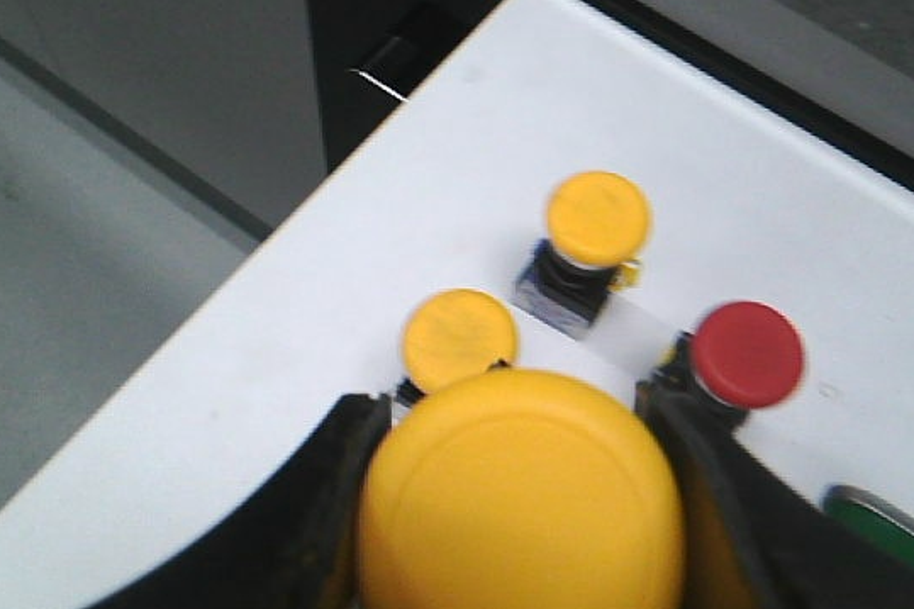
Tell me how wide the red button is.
~0.036 meters.
